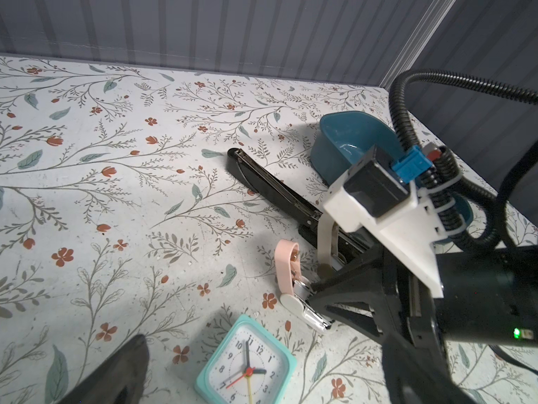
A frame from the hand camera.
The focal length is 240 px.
Query: Lining up with the teal clock — what's the left/right and up/down move for the gripper in inches? A rough figure will do.
Result: left: 0 in and down: 4 in
Query: I want to know how far the teal clock is from the camera. (Unit: inches) A rough figure will do.
Result: 7 in
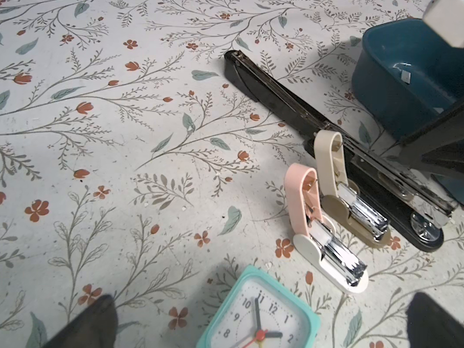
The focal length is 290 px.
Query: Lining up with the teal clock — what's the left/right and up/down move for the gripper in inches? A rough figure will do.
Result: left: 0 in and down: 4 in
Query: I want to know how far the pink stapler at (x=317, y=243) is from the camera. (Unit: inches) A rough figure will do.
Result: 9 in
